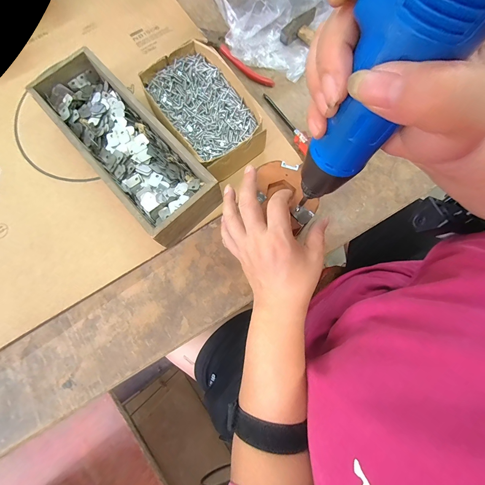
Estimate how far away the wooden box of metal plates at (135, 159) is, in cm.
35.2
